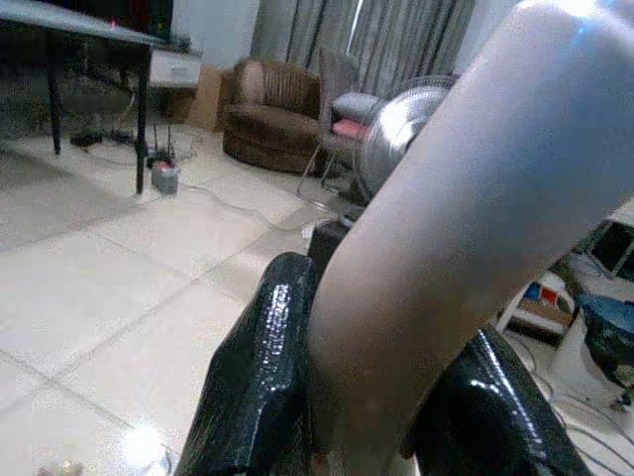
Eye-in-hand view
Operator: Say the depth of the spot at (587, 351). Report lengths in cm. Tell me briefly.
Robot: 116.8 centimetres or so.
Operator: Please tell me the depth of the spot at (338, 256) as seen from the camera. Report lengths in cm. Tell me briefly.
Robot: Roughly 6.1 centimetres.
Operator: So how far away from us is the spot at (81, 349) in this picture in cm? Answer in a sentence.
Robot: I'd estimate 96.4 centimetres.
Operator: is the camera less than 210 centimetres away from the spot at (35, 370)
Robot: Yes.
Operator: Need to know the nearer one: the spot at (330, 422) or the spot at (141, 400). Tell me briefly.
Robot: The spot at (330, 422).
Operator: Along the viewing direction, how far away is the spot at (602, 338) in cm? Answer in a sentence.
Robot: It's roughly 113.3 centimetres from the lens.
